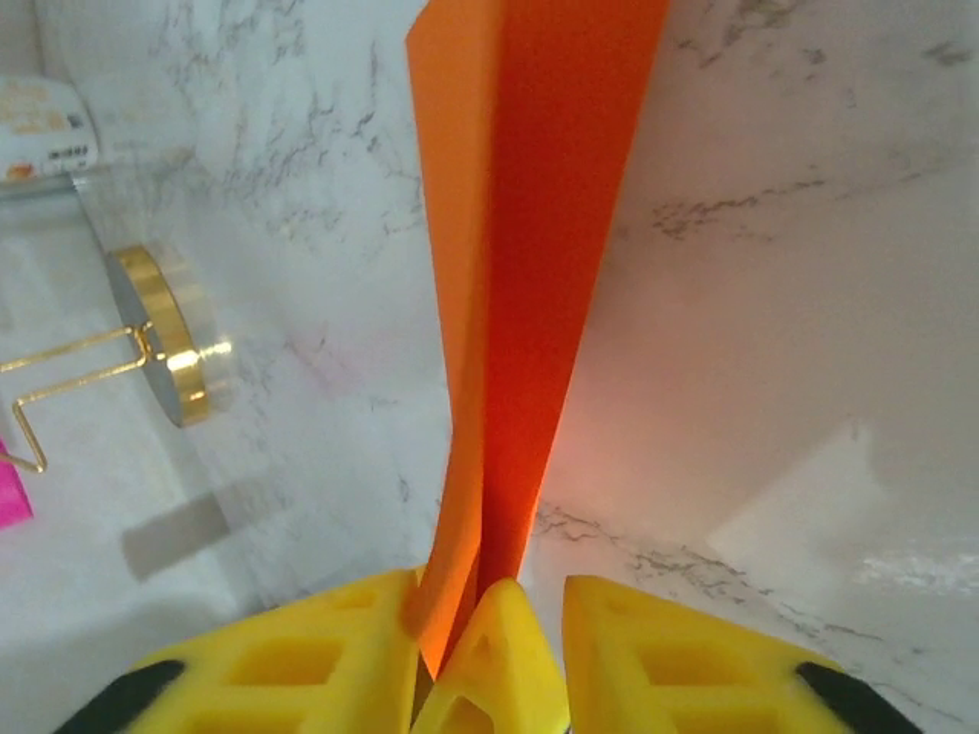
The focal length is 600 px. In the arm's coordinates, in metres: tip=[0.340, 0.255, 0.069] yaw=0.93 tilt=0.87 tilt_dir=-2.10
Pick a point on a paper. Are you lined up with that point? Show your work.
Paper: pixel (528, 230)
Going straight down, the gripper lands at: (700, 461)
Gap right in the image ≈ -0.036 m
Gap up in the image ≈ 0.043 m
Image right, in the arm's axes = (cos(yaw), sin(yaw)) = (cos(0.93), sin(0.93)) = (0.598, 0.802)
Image up, in the arm's axes = (-sin(yaw), cos(yaw)) = (-0.802, 0.598)
Move = gap right * image right + gap up * image up = -0.036 * (0.598, 0.802) + 0.043 * (-0.802, 0.598) = (-0.056, -0.003) m
Goal = tip + move = (0.340, 0.255) + (-0.056, -0.003) = (0.284, 0.252) m
Distance to move = sqrt((-0.056)^2 + (-0.003)^2) = 0.056 m
Lined up (within 0.02 m)? 0.056 >= 0.02, so no
